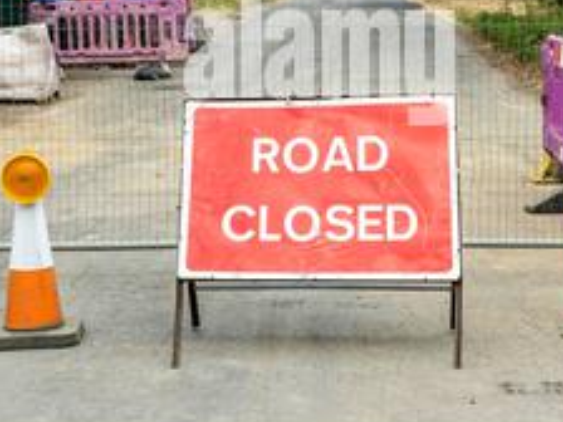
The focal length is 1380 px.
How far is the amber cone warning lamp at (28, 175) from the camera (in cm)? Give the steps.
Endpoints: (25, 152), (25, 205)
Real size ≈ 26.7 cm
Size in pixels = 205 - 152 = 53 px
Depth = focal length × real size / size in pixels = 1380 × 26.7 / 53 = 695.2 cm
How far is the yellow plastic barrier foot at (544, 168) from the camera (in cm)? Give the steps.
Endpoints: (544, 151), (544, 185)
Real size ≈ 28.5 cm
Size in pixels = 185 - 151 = 34 px
Depth = focal length × real size / size in pixels = 1380 × 28.5 / 34 = 1156.8 cm
